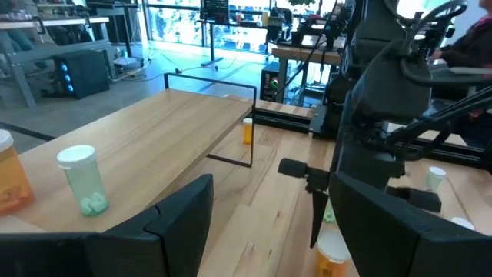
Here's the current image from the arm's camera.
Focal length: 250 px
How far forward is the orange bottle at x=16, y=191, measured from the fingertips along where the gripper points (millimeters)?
97mm
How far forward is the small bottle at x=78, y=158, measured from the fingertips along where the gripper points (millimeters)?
91mm
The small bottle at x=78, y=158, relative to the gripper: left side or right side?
Left
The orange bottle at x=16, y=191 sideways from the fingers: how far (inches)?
8.7in to the left
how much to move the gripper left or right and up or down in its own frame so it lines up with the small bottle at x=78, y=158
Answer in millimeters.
152mm to the left, then 28mm down
